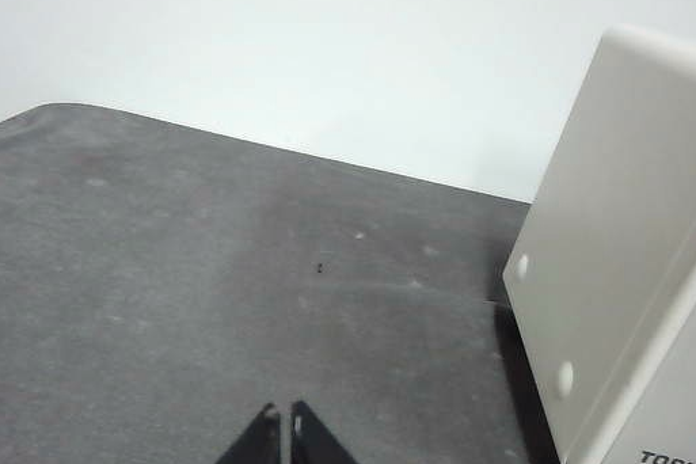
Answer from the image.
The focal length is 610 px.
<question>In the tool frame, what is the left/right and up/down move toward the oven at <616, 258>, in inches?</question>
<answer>5.8 to the right / 0.8 down</answer>
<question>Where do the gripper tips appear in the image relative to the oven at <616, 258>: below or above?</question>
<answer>below</answer>
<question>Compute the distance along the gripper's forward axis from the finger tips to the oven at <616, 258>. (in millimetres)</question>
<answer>159</answer>
